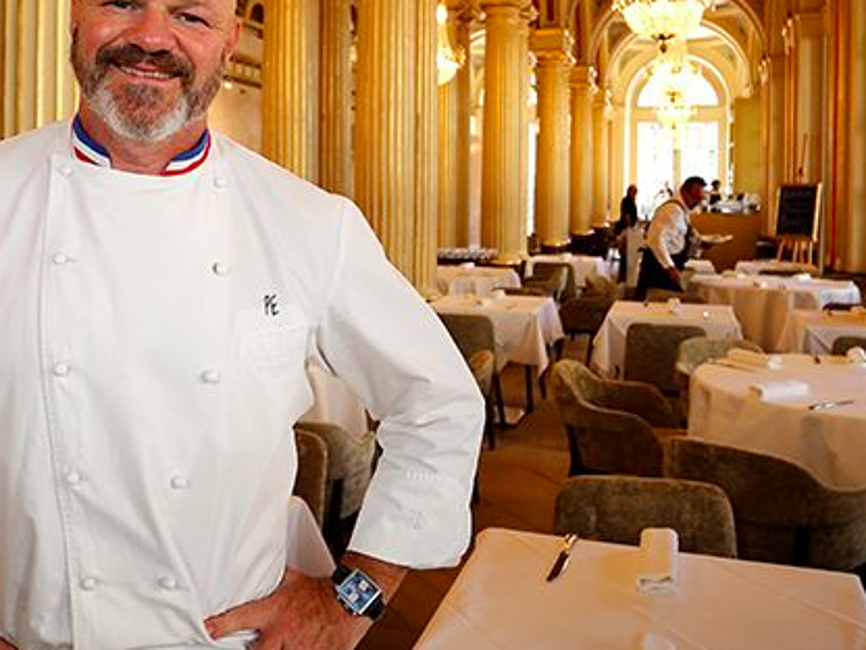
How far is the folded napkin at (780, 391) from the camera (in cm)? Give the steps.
Endpoints: (753, 393), (809, 387)
Physical size: about 21.5 cm
Size in the image = sqrt((809 - 753)^2 + (393 - 387)^2) = 56 px
Focal length: about 950 px
Distance = focal length * physical size / size in the image = 950 * 21.5 / 56 = 364.7 cm
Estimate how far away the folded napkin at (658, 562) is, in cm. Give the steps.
Endpoints: (660, 527), (656, 590)
Physical size: about 12.7 cm
Size in the image = sqrt((660 - 656)^2 + (590 - 527)^2) = 63 px
Distance = focal length * physical size / size in the image = 950 * 12.7 / 63 = 191.5 cm
